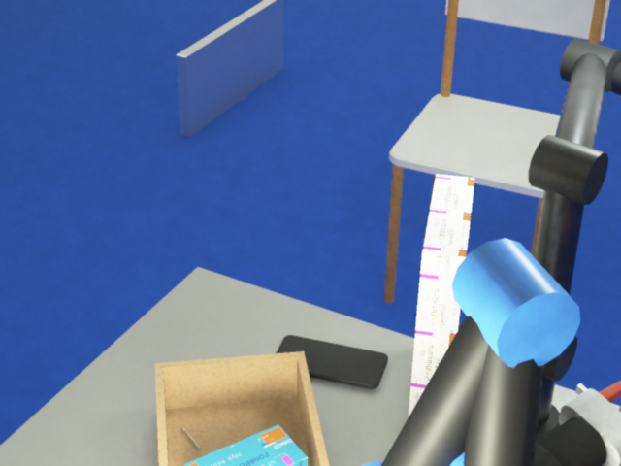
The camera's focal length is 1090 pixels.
Input: Which is farther out, the phone located at (338,361) or point (455,447)?
Output: The phone located at (338,361)
Input: Distance of point (517,294) from the lens?
Output: 0.98 m
Input: What's the depth to the box located at (440,277)?
Output: 1.30 m
Input: From the camera's point of view, which is nearer: point (268,396) or point (132,76)?
Output: Point (268,396)
Input: Estimate, in the real 3D scene, the distance from the phone located at (338,361) to the box located at (440,277).
Output: 0.31 m
Input: If I drew a straight line from point (243,91) to point (455,447), how long would it be?
Output: 3.09 m
Input: between point (317,291) and point (243,91) which is further from camera
Output: Point (243,91)
Input: What is the distance between point (160,223) and point (132,76), measured point to point?
Output: 1.09 m
